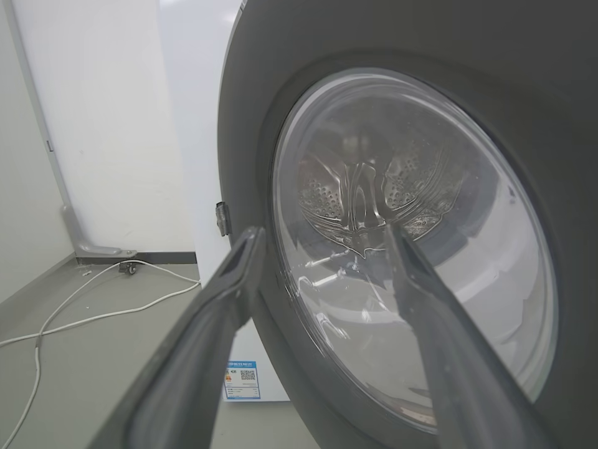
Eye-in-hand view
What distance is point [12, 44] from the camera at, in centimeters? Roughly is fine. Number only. 89
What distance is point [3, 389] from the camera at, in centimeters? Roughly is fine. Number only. 75
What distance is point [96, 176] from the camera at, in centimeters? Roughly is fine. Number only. 109
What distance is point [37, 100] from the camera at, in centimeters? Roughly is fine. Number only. 98
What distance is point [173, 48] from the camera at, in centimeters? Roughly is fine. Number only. 39
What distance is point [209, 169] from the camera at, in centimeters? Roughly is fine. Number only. 44
